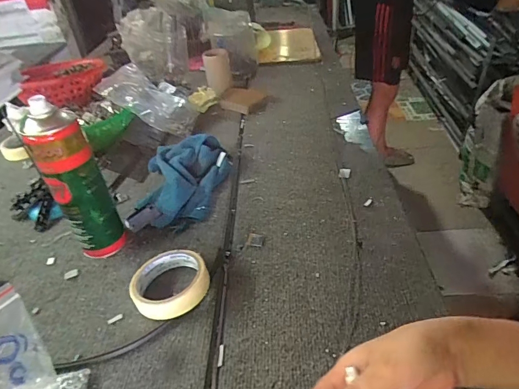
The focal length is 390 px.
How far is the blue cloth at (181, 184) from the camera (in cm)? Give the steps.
Endpoints: (203, 133), (161, 228)
Actual size ≈ 17.4 cm
Size in the image = √((203 − 161)² + (228 − 133)²) = 104 px
Depth = focal length × actual size / size in the image = 390 × 17.4 / 104 = 65.2 cm
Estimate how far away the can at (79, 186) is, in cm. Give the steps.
Endpoints: (33, 96), (110, 256)
Actual size ≈ 22.6 cm
Size in the image = √((110 − 33)² + (256 − 96)²) = 178 px
Depth = focal length × actual size / size in the image = 390 × 22.6 / 178 = 49.5 cm
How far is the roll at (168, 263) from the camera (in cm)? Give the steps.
Endpoints: (129, 284), (210, 284)
Actual size ≈ 10.0 cm
Size in the image = 210 − 129 = 81 px
Depth = focal length × actual size / size in the image = 390 × 10.0 / 81 = 48.1 cm
